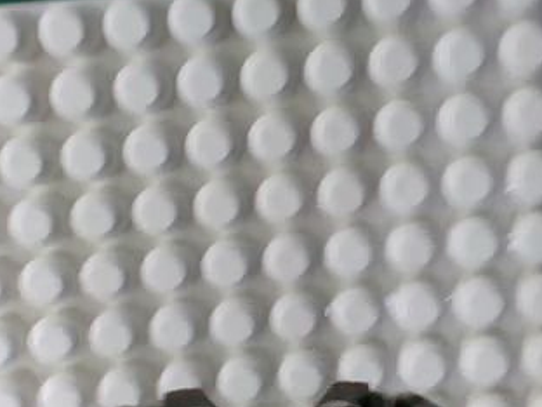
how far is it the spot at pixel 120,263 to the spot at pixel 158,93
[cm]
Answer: Around 9.0 cm
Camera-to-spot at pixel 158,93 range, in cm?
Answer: Around 38.5 cm
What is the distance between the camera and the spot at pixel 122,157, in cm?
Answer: Around 39.5 cm
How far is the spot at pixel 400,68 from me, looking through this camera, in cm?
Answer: Around 37.9 cm
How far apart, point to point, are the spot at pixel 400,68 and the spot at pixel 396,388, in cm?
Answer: Around 16.8 cm
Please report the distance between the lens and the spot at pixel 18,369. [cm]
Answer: Around 42.0 cm
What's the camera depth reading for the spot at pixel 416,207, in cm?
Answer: Around 39.7 cm
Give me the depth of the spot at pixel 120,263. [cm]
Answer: Around 40.4 cm
